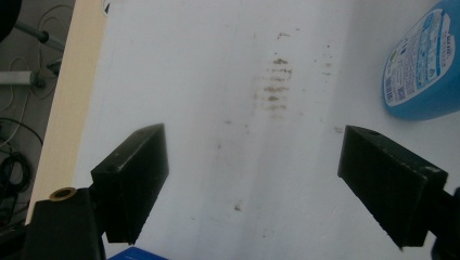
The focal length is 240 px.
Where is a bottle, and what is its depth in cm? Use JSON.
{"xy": [420, 69], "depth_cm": 17.8}
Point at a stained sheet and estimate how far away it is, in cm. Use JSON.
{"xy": [217, 108], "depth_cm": 29.3}
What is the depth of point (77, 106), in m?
0.371
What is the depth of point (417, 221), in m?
0.067
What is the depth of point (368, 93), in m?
0.252
